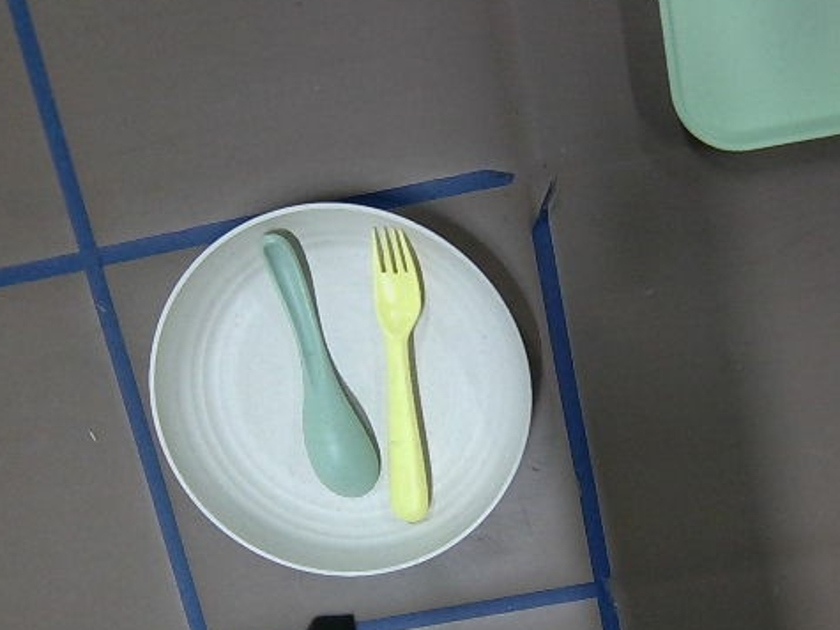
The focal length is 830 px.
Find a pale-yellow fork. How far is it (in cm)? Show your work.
Pixel: (402, 386)
Edge pixels: (393, 229), (417, 520)
Size in pixels = √((417 − 393)² + (520 − 229)²) = 292 px
Physical size ≈ 15.9 cm
Distance from the camera = focal length × physical size ÷ size in pixels = 830 × 15.9 ÷ 292 = 45.2 cm
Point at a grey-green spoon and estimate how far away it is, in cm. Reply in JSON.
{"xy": [320, 386], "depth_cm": 44.5}
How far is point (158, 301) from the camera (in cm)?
44.8
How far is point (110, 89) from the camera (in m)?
0.420
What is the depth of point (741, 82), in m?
0.420
